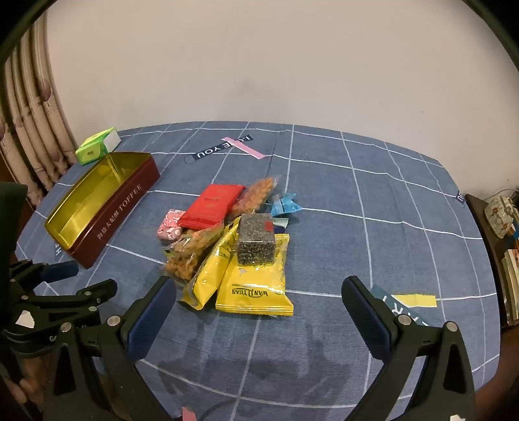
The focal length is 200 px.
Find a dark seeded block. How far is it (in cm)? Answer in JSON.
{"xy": [256, 241], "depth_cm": 18.3}
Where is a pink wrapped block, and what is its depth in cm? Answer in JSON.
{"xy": [170, 228], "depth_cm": 24.1}
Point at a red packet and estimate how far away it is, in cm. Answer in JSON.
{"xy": [213, 203], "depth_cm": 26.7}
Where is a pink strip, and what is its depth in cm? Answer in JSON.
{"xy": [243, 147], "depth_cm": 40.0}
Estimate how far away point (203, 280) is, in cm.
16.2
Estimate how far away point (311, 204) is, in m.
0.292
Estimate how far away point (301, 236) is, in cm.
25.6
